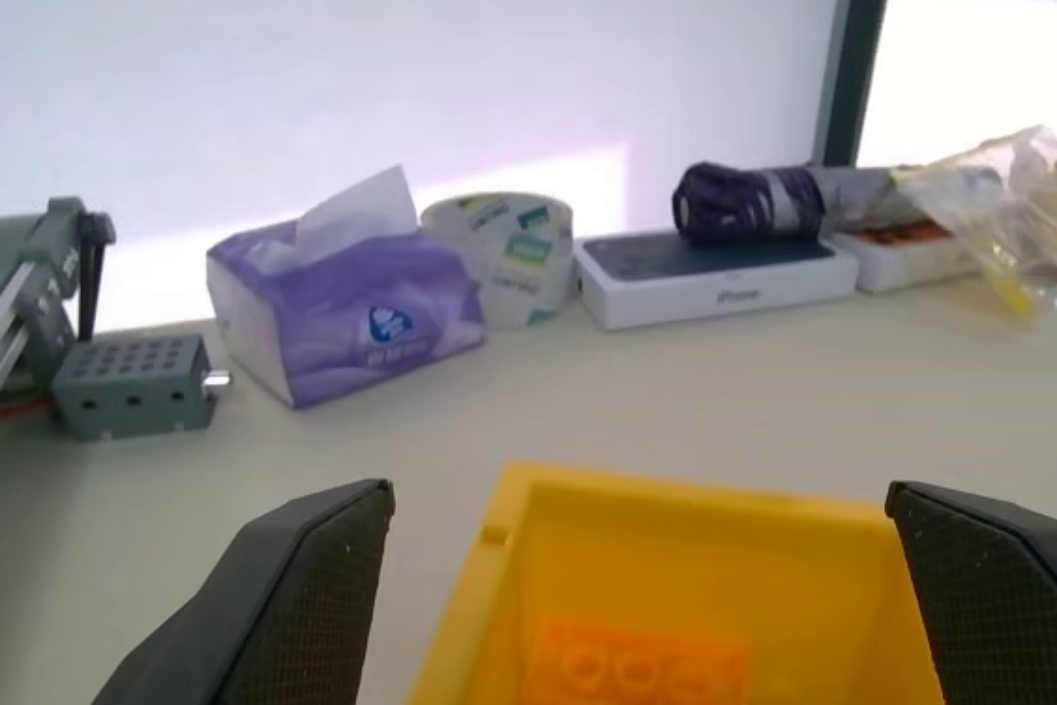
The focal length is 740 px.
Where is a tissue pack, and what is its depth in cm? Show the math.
Pixel: (338, 323)
Edge pixels: (224, 336), (457, 258)
Apparent size = sqrt((457 - 224)^2 + (336 - 258)^2) = 246 px
Physical size: about 13.5 cm
Distance = focal length * physical size / apparent size = 740 * 13.5 / 246 = 40.6 cm
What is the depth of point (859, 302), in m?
0.487
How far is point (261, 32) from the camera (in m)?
0.563
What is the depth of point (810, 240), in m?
0.504
